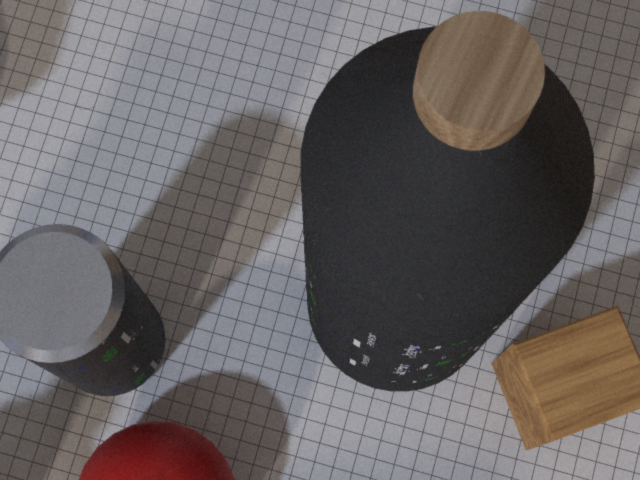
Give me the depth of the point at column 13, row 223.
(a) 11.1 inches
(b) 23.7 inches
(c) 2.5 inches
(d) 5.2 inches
b

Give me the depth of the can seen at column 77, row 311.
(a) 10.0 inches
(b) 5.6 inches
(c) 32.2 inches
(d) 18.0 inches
d

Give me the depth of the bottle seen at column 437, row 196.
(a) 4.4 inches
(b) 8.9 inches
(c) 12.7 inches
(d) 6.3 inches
c

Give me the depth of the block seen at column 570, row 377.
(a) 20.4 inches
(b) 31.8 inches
a

